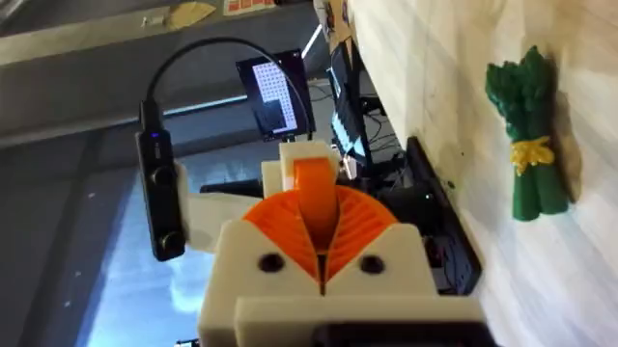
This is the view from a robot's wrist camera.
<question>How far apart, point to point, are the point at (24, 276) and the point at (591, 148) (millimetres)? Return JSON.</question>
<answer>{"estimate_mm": 2949}</answer>
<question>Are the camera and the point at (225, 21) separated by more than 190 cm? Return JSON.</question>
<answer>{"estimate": true}</answer>
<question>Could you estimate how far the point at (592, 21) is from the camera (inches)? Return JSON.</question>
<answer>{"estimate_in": 6.6}</answer>
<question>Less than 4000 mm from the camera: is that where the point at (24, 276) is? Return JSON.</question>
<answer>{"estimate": true}</answer>
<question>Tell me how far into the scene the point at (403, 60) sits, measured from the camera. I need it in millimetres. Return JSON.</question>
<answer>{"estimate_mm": 451}</answer>
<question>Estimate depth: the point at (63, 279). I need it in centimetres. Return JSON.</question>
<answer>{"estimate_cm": 220.6}</answer>
